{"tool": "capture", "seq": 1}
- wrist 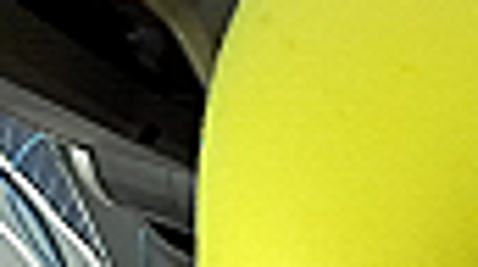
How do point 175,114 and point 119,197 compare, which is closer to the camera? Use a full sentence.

Comparing how far point 175,114 and point 119,197 are from the camera, the nearer is point 175,114.

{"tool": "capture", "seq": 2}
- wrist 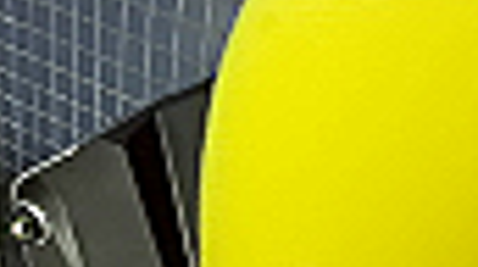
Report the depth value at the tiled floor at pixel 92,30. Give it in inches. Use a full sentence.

Judging by eye, the tiled floor at pixel 92,30 is 34.5 inches from the camera.

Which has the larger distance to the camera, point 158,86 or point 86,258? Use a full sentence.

Seen from the camera, of point 158,86 and point 86,258 the further one is point 158,86.

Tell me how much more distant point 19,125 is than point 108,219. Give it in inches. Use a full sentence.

The camera's distance to point 19,125 is greater than its distance to point 108,219 by 21.6 inches.

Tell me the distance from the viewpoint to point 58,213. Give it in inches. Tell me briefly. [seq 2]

In camera coordinates, point 58,213 has a depth of 22.5 inches.

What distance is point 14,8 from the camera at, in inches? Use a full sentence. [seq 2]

The estimated depth of point 14,8 from the camera is 38.3 inches.

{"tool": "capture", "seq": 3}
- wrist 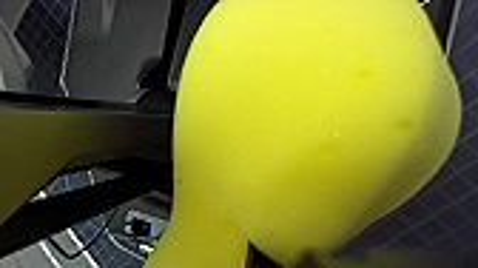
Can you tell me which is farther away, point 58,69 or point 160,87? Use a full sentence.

Of the two, point 58,69 and point 160,87, the farther is point 58,69.

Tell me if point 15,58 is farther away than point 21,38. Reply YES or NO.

NO

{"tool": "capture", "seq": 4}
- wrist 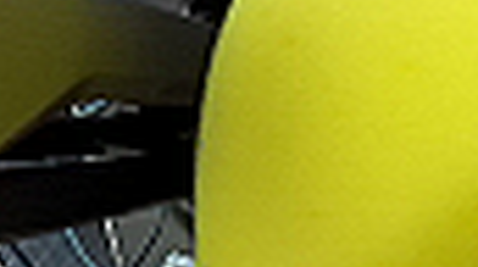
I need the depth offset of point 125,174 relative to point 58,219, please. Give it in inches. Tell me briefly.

Relative to point 58,219, point 125,174 is further back by 1.1 inches.

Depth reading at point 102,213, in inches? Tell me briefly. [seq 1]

The z-distance from the camera to point 102,213 is 18.7 inches.

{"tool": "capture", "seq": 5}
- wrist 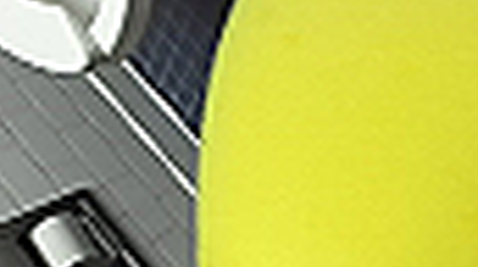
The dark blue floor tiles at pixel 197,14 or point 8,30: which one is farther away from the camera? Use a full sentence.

Measured from the camera, the farther of the dark blue floor tiles at pixel 197,14 and point 8,30 is the dark blue floor tiles at pixel 197,14.

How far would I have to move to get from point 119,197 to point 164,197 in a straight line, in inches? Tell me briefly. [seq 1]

The 3D distance between point 119,197 and point 164,197 comes to 1.4 inches.

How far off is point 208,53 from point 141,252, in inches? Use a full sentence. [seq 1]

The segment joining point 141,252 and point 208,53 has a length of 12.1 inches.

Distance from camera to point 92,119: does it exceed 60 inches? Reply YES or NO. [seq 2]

NO

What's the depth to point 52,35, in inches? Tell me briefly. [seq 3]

Point 52,35 appears at a camera distance of 36.1 inches.

